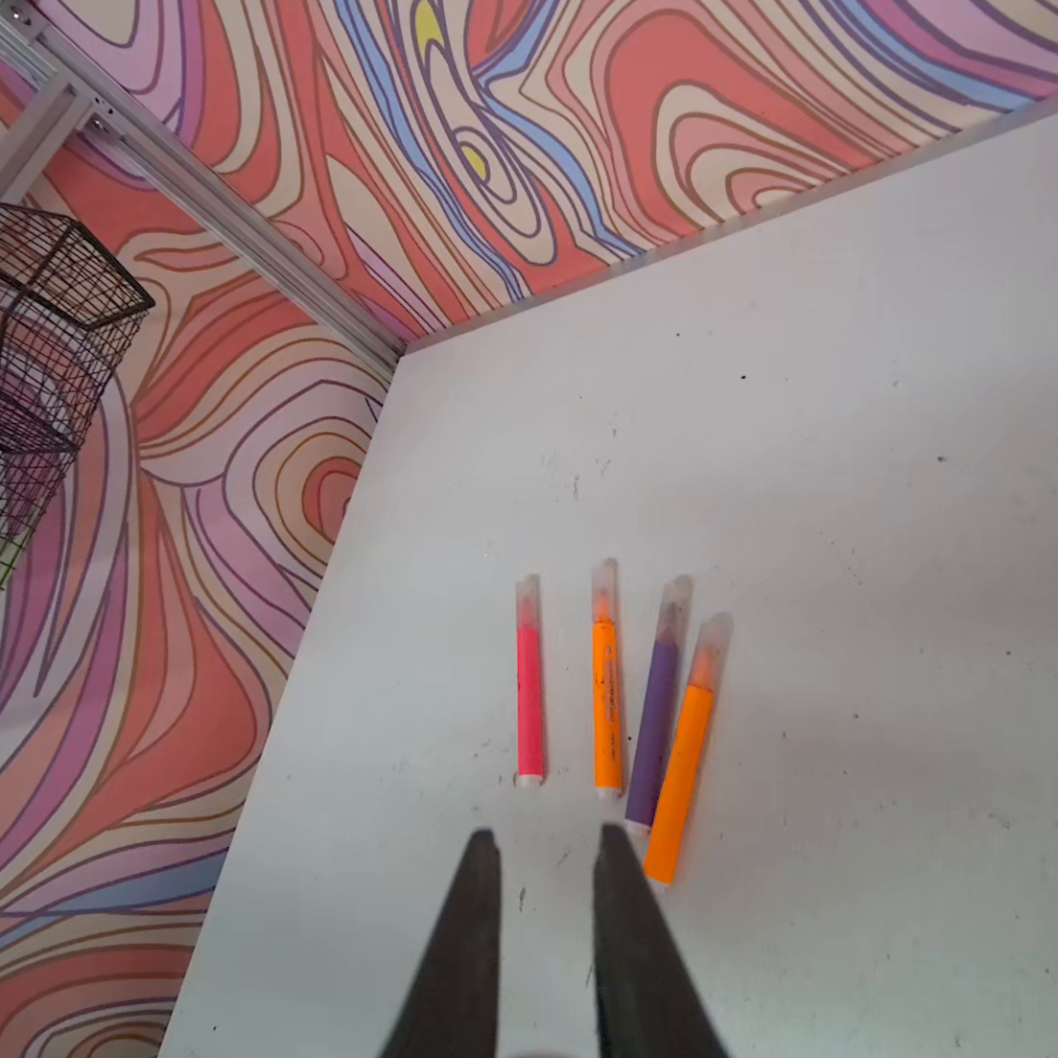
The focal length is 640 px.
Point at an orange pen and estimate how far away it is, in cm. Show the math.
Pixel: (610, 735)
Opposite edges: (606, 560), (609, 796)
Size in pixels = √((609 − 606)² + (796 − 560)²) = 236 px
Physical size ≈ 14.1 cm
Distance = focal length × physical size / size in pixels = 640 × 14.1 / 236 = 38.2 cm
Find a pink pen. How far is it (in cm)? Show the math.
Pixel: (533, 767)
Opposite edges: (530, 785), (531, 576)
Size in pixels = √((531 − 530)² + (785 − 576)²) = 209 px
Physical size ≈ 13.8 cm
Distance = focal length × physical size / size in pixels = 640 × 13.8 / 209 = 42.3 cm
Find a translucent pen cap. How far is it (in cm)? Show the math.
Pixel: (713, 639)
Opposite edges: (703, 688), (718, 613)
Size in pixels = √((718 − 703)² + (688 − 613)²) = 76 px
Physical size ≈ 4.2 cm
Distance = focal length × physical size / size in pixels = 640 × 4.2 / 76 = 35.4 cm
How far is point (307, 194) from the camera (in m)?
0.66
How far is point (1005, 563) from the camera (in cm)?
30.6
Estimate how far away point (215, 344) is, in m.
0.67
